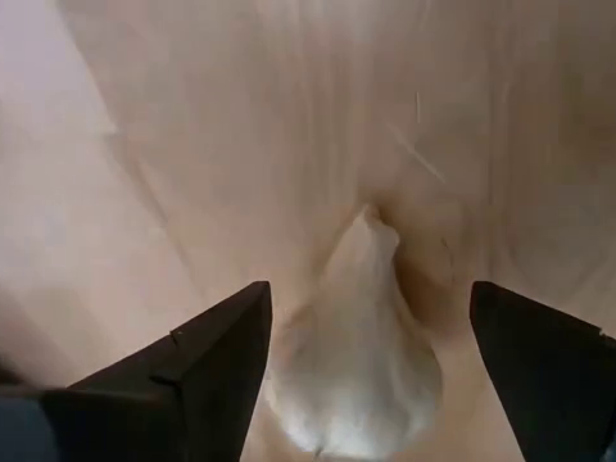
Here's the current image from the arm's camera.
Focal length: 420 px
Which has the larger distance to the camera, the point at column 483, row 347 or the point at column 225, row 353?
point at column 483, row 347
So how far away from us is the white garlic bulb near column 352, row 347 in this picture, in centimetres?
10.7
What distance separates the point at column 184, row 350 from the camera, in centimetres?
7.1
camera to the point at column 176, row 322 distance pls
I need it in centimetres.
16.6
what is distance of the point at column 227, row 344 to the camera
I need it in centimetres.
7.6
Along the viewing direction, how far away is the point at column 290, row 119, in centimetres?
10.1
